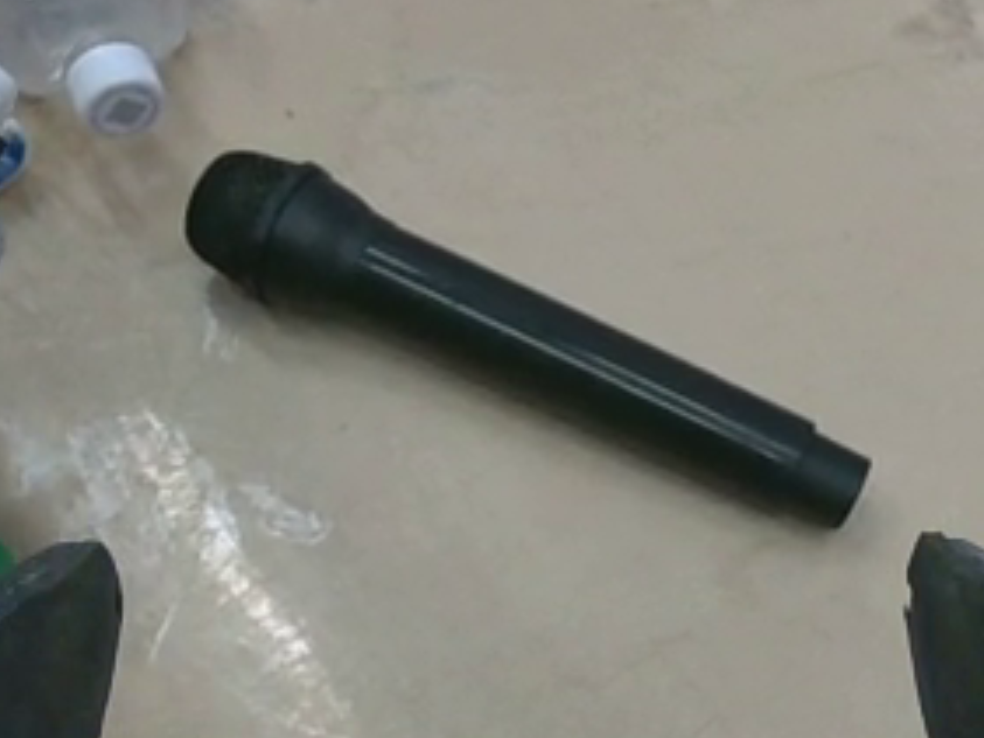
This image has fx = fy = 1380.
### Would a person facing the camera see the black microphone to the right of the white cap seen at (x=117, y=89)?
No

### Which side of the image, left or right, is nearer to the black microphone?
Left

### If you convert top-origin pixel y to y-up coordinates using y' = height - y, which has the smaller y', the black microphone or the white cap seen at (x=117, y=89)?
The black microphone

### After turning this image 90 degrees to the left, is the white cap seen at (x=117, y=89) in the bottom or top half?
Bottom

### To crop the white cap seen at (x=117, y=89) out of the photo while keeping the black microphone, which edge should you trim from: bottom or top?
Top

